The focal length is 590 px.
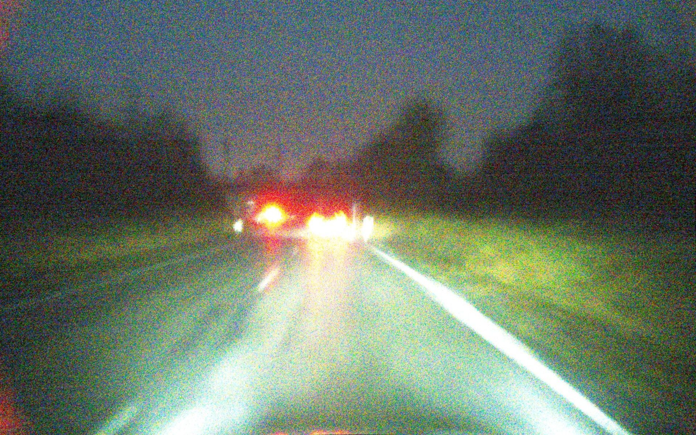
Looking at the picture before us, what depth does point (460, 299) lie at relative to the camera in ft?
33.6

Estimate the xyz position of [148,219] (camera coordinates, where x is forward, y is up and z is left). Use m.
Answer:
(33.95, -0.29, 11.92)

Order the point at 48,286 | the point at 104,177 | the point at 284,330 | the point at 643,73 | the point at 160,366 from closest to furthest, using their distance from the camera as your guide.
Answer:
the point at 160,366
the point at 284,330
the point at 48,286
the point at 643,73
the point at 104,177

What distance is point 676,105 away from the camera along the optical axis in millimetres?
14815

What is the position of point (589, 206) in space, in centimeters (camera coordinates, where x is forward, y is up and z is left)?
(1870, 24, -755)

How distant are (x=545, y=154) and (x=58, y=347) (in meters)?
21.9

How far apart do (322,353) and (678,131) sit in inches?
475

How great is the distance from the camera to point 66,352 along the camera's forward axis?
21.7 feet

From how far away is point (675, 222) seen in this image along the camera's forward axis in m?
14.1

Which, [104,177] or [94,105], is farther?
[104,177]

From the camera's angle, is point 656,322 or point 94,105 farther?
point 94,105

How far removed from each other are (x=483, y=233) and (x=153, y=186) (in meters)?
19.7

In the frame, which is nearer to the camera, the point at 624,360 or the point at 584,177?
the point at 624,360

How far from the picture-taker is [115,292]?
1136 centimetres

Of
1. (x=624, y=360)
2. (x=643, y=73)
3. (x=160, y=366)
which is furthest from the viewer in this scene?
(x=643, y=73)

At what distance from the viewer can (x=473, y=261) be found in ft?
72.9

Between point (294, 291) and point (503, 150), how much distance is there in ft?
67.4

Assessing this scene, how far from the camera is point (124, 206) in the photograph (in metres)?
31.1

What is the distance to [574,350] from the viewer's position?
267 inches

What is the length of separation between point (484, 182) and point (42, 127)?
69.8ft

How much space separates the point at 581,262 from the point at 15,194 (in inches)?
691

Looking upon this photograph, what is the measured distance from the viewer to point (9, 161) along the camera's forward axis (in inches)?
841

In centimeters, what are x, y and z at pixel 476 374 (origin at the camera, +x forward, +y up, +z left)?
(567, -148, -119)
